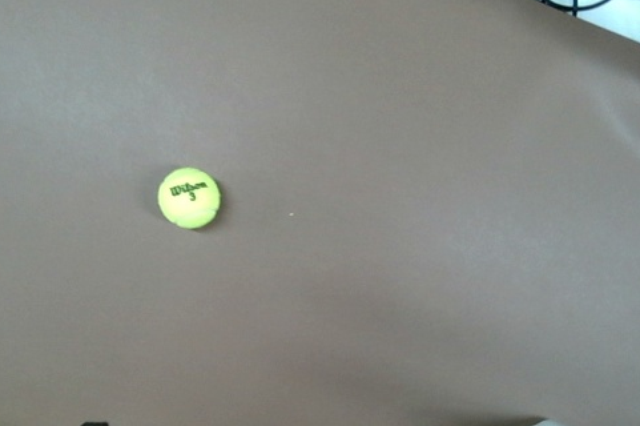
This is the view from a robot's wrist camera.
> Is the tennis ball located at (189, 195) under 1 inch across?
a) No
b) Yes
a) No
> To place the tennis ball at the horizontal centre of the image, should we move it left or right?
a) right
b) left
a) right
